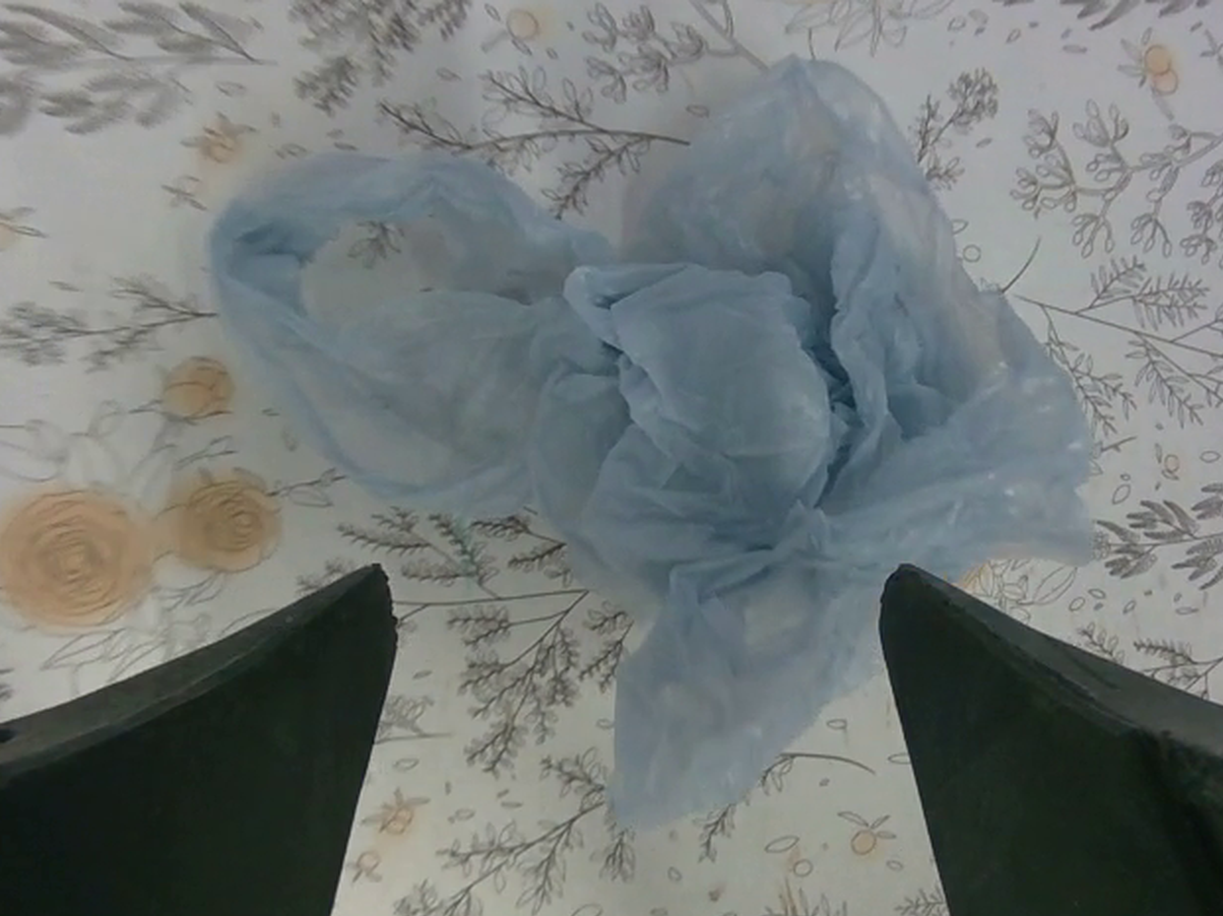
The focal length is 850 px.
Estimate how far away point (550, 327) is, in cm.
22.6
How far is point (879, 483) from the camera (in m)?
0.194
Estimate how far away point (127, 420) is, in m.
0.237
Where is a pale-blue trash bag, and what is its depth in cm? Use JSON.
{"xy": [723, 414], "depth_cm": 18.7}
